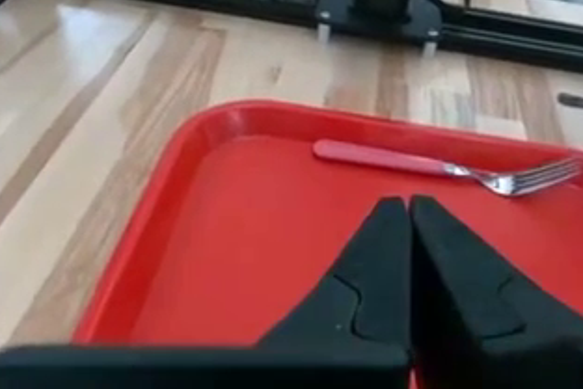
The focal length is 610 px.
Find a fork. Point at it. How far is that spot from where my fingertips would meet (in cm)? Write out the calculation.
Where the fingertips would meet: pixel (396, 226), depth ≈ 10.9 cm
Fork: pixel (522, 183), depth ≈ 45.3 cm
Forward = object depth - fingertip depth = 45.3 - 10.9 = 34.4 cm
Right of the fingertips ≈ 12.7 cm
Down from the fingertips ≈ 2.6 cm
Total distance = √(forward² + right² + down²) = √(34.4² + 12.7² + 2.6²) = 36.8 cm
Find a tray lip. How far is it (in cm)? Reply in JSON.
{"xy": [92, 321], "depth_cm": 28.6}
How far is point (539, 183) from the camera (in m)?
0.454
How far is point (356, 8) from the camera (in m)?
0.602
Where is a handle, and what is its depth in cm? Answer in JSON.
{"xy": [330, 149], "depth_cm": 45.3}
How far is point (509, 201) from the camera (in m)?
0.440
